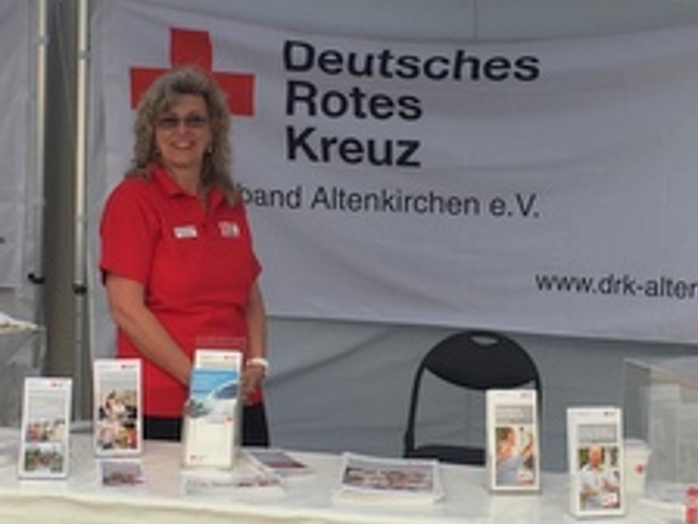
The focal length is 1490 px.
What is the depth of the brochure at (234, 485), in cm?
244.1
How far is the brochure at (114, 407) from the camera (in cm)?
253.9
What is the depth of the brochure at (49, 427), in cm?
248.0
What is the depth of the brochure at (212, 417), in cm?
251.4
